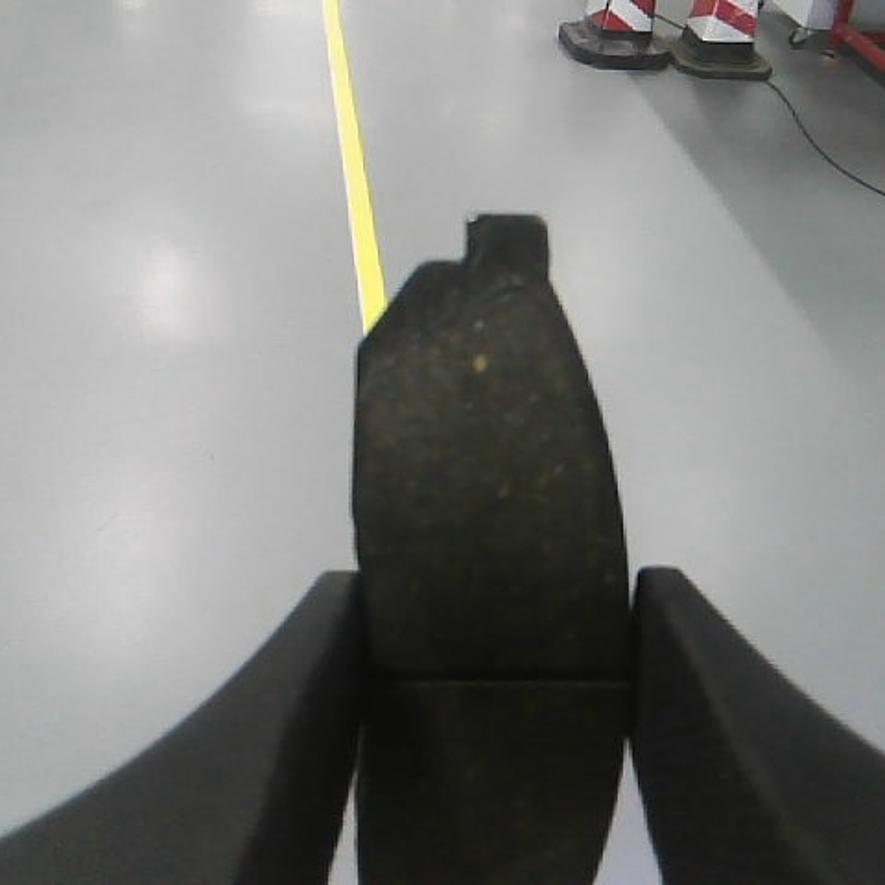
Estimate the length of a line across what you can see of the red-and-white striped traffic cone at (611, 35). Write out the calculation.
Actual span ~ 33.5 cm
Edges: (559, 35), (651, 35)
Span in the image = 651 - 559 = 92 px
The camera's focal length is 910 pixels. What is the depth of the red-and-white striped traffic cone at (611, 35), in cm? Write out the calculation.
Depth = focal length * actual span / span in the image = 910 * 33.5 / 92 = 331.4 cm
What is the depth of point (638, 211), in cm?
244.1
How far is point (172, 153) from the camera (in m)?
2.38
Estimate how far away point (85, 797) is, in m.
0.07
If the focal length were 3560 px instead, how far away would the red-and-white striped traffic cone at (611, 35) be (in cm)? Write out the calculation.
Depth = focal length * actual span / span in the image = 3560 * 33.5 / 92 = 1296.3 cm
